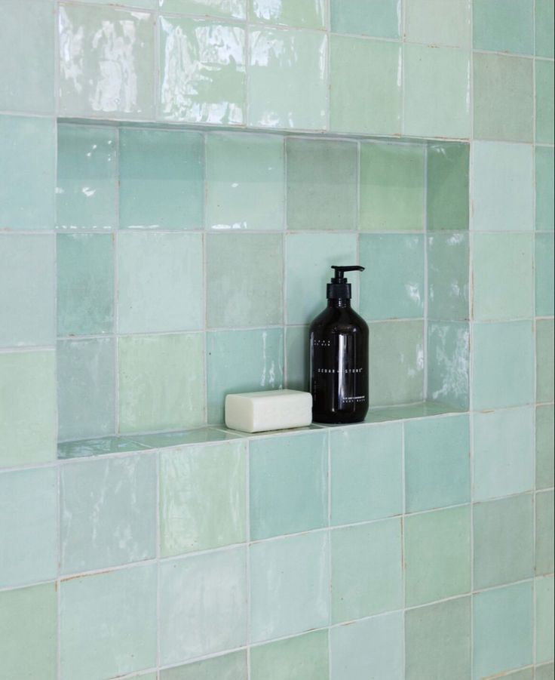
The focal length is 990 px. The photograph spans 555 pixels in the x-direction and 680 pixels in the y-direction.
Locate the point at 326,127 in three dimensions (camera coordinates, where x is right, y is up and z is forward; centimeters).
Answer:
(6, 26, 122)

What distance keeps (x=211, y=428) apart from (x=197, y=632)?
0.83 ft

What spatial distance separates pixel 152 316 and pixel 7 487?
31 centimetres

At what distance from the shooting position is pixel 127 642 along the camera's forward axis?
1111mm

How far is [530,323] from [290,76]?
20.9 inches

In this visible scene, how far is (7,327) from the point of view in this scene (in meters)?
1.01

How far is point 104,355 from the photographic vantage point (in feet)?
3.94

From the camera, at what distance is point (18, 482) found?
1.02 m

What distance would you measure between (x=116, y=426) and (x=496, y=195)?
626 millimetres

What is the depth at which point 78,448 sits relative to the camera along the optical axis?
1.14 metres

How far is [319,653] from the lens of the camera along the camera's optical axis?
4.15ft

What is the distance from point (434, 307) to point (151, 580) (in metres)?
0.59

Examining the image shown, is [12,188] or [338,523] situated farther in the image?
[338,523]

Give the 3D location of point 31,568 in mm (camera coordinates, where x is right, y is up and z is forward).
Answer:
(-259, -240, 1037)

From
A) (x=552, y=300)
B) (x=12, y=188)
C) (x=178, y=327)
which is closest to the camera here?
(x=12, y=188)

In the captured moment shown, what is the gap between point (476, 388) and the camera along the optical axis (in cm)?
140

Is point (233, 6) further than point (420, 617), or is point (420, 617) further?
point (420, 617)

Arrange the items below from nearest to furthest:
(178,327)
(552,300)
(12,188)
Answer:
(12,188)
(178,327)
(552,300)

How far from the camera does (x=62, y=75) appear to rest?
103cm

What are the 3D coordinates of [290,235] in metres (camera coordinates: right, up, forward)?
(0.02, 0.14, 1.33)

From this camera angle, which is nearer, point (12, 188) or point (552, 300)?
point (12, 188)

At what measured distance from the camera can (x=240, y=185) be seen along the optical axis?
1285 mm
